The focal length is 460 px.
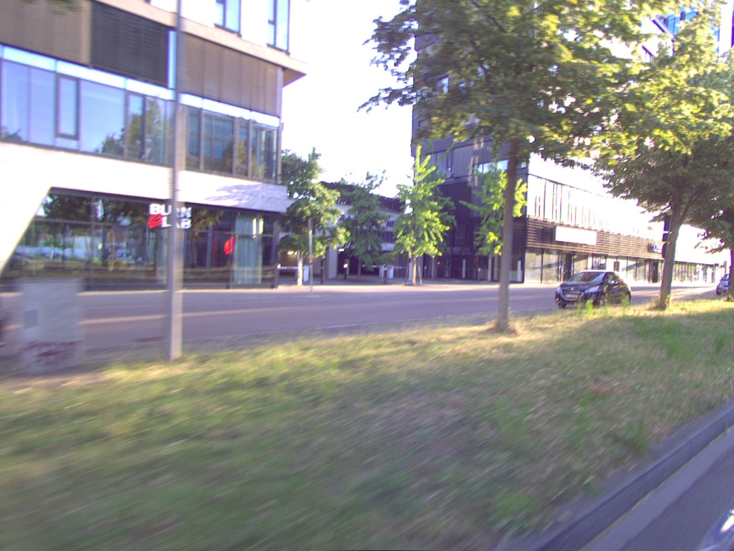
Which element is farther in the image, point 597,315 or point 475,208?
point 475,208

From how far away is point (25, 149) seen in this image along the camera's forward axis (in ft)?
48.9

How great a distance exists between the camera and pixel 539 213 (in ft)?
115

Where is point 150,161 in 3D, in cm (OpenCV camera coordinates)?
(-810, -409, 1733)

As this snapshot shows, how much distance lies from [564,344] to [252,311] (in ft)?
27.5

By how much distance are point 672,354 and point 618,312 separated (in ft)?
21.9

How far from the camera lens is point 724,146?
44.0ft

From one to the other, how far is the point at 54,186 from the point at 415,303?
1274 centimetres

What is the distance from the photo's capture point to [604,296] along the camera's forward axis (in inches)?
649

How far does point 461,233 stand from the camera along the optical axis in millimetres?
46556

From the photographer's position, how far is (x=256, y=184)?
780 inches

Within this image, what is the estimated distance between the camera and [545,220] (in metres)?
34.1

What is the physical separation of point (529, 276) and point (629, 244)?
49.5ft

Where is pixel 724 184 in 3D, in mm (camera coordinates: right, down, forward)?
(13742, -3366, 16942)

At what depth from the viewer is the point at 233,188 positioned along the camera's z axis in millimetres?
19174

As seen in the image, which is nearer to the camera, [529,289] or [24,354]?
[24,354]

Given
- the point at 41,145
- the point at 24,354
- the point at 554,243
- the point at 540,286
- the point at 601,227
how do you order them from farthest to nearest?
the point at 601,227, the point at 554,243, the point at 540,286, the point at 41,145, the point at 24,354

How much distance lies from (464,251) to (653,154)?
30.8 metres

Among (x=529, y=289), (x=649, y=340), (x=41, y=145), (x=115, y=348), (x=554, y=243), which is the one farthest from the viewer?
(x=554, y=243)

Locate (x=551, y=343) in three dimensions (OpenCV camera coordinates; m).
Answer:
(3.24, 1.14, 7.88)

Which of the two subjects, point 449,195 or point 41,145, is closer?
point 41,145

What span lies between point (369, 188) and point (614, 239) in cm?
3016

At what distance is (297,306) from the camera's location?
47.3ft
